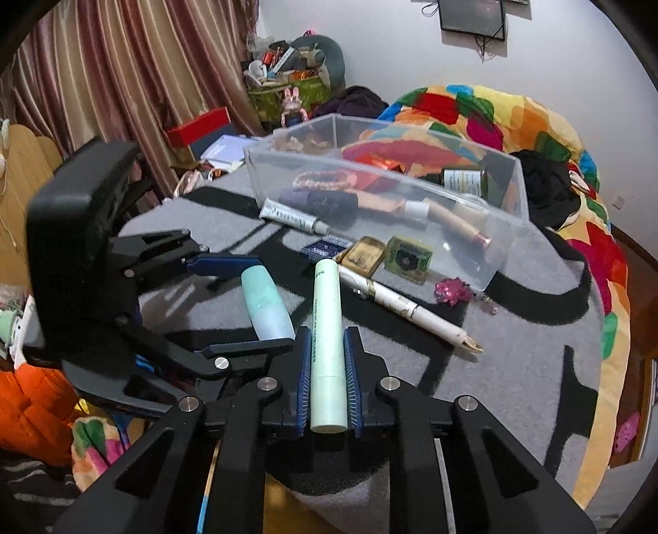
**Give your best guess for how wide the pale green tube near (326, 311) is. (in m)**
I'd estimate 0.014 m.

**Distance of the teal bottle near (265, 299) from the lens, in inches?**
It's roughly 6.6 in from the lens.

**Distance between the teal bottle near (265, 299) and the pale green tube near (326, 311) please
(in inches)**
Just about 2.4 in.

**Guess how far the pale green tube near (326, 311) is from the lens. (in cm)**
Its depth is about 12.4 cm.

